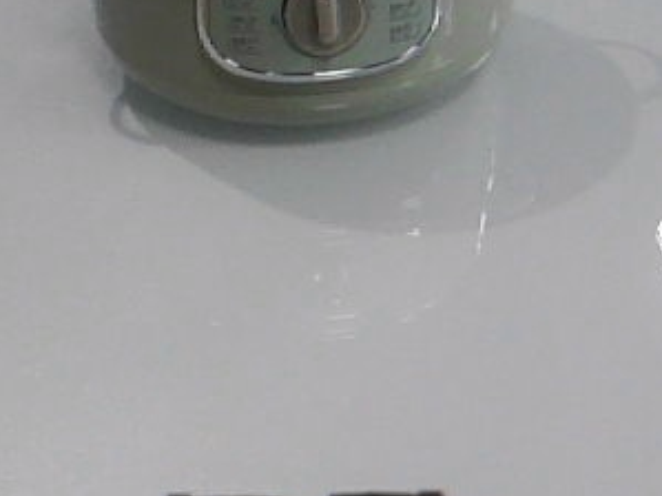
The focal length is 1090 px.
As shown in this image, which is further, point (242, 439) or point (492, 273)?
point (492, 273)

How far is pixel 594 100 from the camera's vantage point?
2.054ft

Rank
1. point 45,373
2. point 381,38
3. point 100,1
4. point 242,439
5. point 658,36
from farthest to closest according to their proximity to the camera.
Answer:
point 658,36
point 100,1
point 381,38
point 45,373
point 242,439

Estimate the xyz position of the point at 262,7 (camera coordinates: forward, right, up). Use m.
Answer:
(0.527, -0.033, 0.115)

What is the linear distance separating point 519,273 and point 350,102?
0.132 metres

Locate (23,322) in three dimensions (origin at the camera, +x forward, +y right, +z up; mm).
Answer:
(487, -139, -33)

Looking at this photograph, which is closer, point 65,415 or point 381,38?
point 65,415

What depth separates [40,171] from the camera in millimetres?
581

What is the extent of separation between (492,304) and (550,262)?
42 millimetres

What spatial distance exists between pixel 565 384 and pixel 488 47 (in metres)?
0.231

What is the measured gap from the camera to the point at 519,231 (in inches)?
20.91

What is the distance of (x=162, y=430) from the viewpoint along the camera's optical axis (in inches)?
16.99

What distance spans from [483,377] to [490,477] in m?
0.053

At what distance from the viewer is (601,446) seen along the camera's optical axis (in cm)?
42.0

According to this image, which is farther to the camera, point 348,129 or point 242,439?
point 348,129

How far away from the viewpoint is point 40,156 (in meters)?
0.592

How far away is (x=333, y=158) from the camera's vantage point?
1.922ft

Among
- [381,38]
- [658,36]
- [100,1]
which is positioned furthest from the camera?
[658,36]

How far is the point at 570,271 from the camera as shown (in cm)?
50.5

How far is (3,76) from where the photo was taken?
0.662 m

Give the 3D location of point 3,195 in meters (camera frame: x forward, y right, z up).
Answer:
(0.565, -0.171, 0.027)

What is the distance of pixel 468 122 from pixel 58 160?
22.6 centimetres

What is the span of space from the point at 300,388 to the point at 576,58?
0.320 meters
